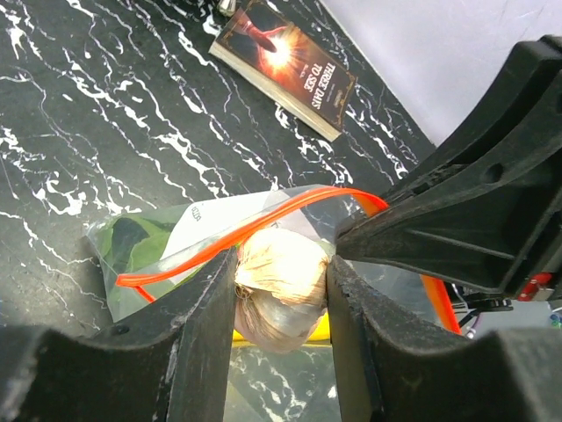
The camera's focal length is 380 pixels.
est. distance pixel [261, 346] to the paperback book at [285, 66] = 47.2cm
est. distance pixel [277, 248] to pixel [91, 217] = 28.8cm
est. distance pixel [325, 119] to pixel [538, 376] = 52.6cm
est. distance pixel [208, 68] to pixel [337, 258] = 42.2cm
